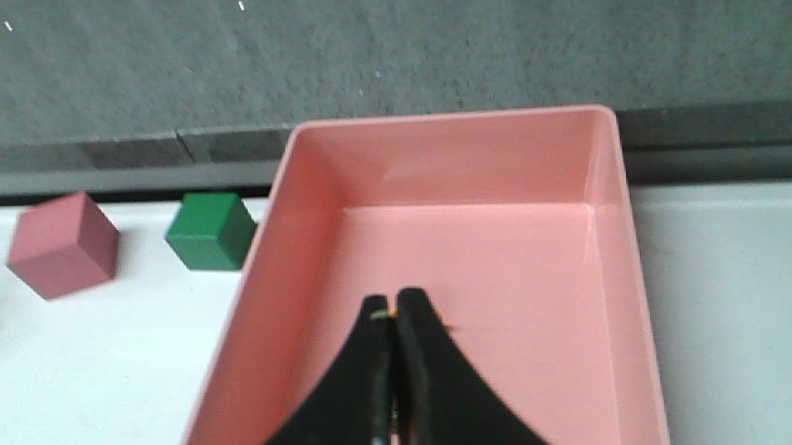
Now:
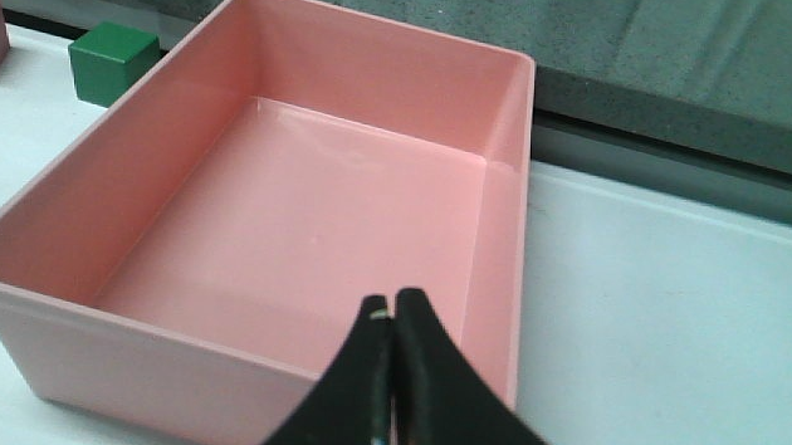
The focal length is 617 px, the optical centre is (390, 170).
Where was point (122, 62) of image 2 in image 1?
[215, 238]
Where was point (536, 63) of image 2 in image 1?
[615, 110]
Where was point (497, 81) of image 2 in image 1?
[579, 137]
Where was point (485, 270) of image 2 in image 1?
[629, 385]
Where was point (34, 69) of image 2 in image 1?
[144, 251]
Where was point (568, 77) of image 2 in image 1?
[658, 110]
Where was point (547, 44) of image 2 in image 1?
[623, 71]
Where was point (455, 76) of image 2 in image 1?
[533, 144]
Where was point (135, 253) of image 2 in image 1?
hidden
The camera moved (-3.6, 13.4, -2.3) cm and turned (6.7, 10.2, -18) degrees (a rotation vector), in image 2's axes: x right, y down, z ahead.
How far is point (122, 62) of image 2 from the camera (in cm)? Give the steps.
In image 1: (215, 238)
Lens distortion: small
With the camera's turn undone = (215, 238) rotated by (-6.7, -10.2, 18) degrees = (61, 238)
Shift in y = 238 - 62 = 176 px
Pixels from centre = 238 - 170 = 68 px
Depth = (focal length × move down - pixels from centre × move ahead) / shift = (617 × 13.4 - 68 × (-2.3)) / 176 = (8267.8 - (-156.4)) / 176 = 8424.2 / 176 = 47.9 cm
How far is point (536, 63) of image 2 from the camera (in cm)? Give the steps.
In image 1: (615, 110)
Lens distortion: small
With the camera's turn undone = (615, 110) rotated by (-6.7, -10.2, 18) degrees = (495, 235)
Shift in y = 235 - 63 = 172 px
Pixels from centre = 235 - 170 = 65 px
Depth = (focal length × move down - pixels from centre × move ahead) / shift = (617 × 13.4 - 65 × (-2.3)) / 172 = (8267.8 - (-149.5)) / 172 = 8417.3 / 172 = 48.9 cm
